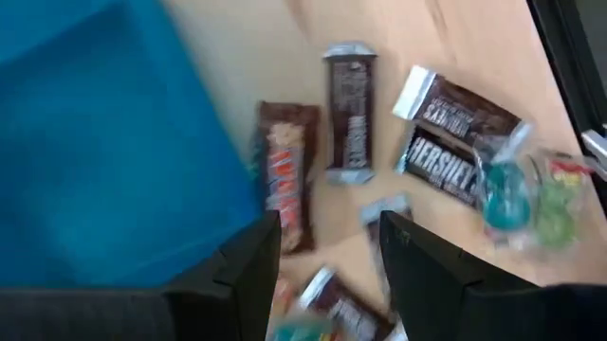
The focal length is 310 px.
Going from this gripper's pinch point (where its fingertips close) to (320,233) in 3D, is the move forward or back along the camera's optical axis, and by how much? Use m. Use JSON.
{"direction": "forward", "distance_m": 0.101}

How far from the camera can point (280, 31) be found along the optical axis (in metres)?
0.19

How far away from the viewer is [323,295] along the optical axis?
0.711 feet

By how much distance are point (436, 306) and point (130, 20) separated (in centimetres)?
22.9

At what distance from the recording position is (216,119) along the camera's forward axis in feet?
0.66

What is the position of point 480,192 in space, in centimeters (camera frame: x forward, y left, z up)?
(19.5, -11.2, -1.3)

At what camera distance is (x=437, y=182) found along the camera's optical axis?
19.7 cm

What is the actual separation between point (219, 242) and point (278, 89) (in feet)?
0.37

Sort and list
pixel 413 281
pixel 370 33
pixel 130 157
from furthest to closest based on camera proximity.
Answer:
pixel 130 157 → pixel 370 33 → pixel 413 281

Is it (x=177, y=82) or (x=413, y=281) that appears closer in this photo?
(x=413, y=281)

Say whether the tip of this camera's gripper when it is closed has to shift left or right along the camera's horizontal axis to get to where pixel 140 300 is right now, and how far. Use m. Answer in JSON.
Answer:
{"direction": "left", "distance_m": 0.029}

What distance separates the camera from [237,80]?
0.20 metres

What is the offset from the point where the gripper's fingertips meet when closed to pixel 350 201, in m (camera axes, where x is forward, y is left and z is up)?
(0.096, -0.020, 0.000)

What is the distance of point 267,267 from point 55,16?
0.757 ft

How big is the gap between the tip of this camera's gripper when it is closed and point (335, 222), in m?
0.10

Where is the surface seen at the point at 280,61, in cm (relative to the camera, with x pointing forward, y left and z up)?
(19.4, 1.6, 7.1)

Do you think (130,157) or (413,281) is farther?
(130,157)

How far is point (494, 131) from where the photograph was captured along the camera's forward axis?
0.616 ft

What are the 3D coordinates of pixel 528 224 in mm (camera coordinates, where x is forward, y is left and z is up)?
(197, -145, -33)

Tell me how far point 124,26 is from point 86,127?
0.07m

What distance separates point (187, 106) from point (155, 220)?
0.08 m

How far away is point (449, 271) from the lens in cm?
6.5

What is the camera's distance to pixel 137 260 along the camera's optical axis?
22.1 cm

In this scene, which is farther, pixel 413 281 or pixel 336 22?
pixel 336 22

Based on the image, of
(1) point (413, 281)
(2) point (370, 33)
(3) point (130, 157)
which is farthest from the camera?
(3) point (130, 157)

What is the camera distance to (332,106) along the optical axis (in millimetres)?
193

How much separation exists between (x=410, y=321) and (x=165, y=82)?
0.20 meters
